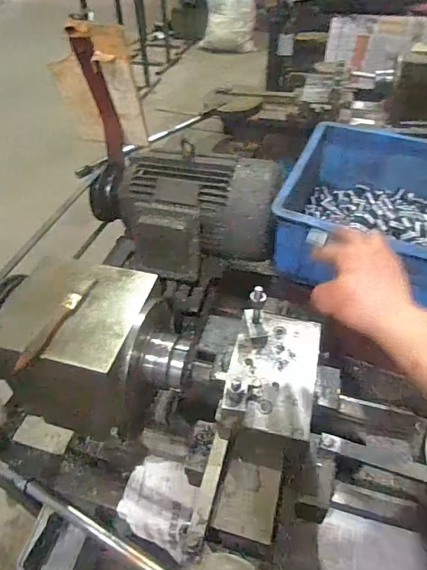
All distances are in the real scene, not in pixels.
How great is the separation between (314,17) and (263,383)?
8.580 feet

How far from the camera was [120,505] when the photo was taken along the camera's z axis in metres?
0.645

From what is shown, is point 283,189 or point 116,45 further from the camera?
point 116,45

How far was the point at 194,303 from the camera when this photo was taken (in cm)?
78.3

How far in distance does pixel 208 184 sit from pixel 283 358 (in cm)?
35.1

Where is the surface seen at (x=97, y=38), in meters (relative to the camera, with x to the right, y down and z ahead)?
(-0.229, -0.486, 0.797)

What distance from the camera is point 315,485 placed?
522 mm

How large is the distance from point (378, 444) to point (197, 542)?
296 mm

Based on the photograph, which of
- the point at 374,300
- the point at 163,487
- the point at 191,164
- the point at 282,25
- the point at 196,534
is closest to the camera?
the point at 374,300

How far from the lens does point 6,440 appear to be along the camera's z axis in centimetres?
69.0

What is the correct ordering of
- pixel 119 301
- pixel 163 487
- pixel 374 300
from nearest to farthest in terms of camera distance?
pixel 374 300 < pixel 119 301 < pixel 163 487

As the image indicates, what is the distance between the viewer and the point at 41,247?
132.7cm

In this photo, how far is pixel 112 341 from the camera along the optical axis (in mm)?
483

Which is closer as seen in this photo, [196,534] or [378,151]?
[196,534]

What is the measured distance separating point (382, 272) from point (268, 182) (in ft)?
1.218

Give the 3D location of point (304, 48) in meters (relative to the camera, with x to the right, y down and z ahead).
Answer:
(0.562, -1.466, 2.545)

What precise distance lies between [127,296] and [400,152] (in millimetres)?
597

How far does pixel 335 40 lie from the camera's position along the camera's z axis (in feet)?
8.101

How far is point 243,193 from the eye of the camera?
724 mm

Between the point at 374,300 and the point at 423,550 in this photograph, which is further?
the point at 423,550

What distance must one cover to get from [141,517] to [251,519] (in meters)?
0.236

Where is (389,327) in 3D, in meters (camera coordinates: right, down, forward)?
(0.160, 0.038, 0.382)

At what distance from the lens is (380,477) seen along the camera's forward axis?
56.6 centimetres
